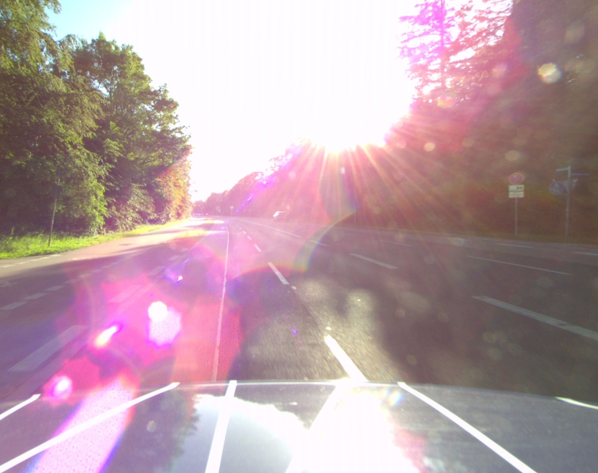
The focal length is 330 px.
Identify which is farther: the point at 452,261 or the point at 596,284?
the point at 452,261

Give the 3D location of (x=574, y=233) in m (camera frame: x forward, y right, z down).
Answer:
(20.25, 13.77, -0.25)

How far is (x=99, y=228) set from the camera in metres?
20.9

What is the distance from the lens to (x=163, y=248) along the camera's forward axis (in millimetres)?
14892

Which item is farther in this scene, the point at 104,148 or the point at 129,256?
the point at 104,148

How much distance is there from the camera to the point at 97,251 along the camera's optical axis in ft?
43.7

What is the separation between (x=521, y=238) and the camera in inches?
757

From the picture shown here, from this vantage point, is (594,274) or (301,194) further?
(301,194)

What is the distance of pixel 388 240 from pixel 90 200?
16227 mm

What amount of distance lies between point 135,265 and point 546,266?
38.6 ft

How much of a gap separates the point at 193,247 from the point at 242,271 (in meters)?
7.71

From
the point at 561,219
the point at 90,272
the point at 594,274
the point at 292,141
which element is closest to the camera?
the point at 90,272

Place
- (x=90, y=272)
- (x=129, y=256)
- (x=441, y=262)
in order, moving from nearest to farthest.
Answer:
(x=90, y=272), (x=441, y=262), (x=129, y=256)

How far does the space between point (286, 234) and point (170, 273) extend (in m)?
14.2

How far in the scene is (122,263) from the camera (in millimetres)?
10257

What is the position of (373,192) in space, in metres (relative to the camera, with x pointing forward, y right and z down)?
(34.44, 6.92, -4.42)

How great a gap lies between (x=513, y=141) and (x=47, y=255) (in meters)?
26.0

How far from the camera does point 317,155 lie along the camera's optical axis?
187 feet

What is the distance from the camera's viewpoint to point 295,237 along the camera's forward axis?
2040 centimetres

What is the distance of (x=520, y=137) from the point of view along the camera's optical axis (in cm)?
2183

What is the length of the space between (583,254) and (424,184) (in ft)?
47.2

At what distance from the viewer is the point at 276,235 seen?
22170 mm

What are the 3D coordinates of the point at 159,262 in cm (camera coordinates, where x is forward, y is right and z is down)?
(1100, -500, 93)
